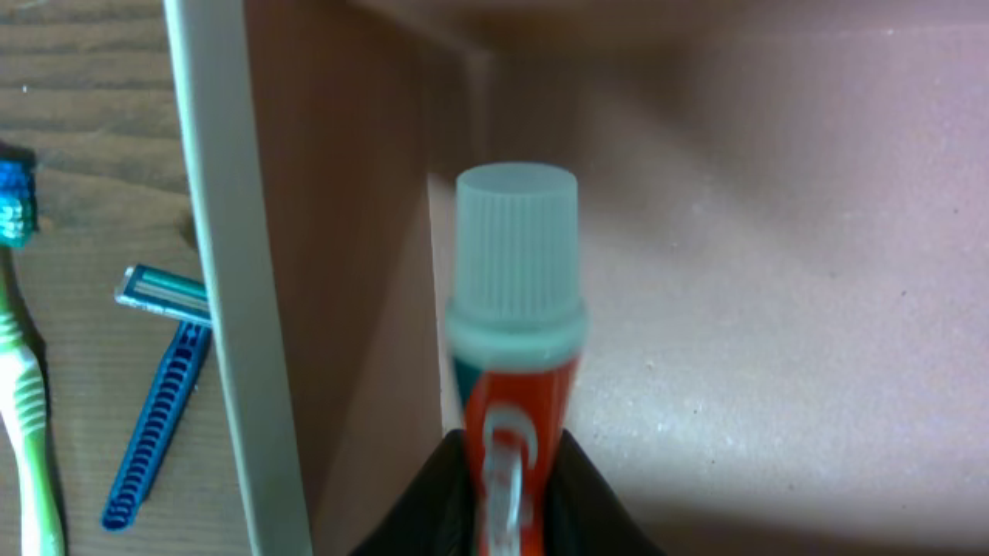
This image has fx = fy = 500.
Operator: Would the hand remain short of the green toothbrush following a 5 cm forward move along its axis?
Robot: yes
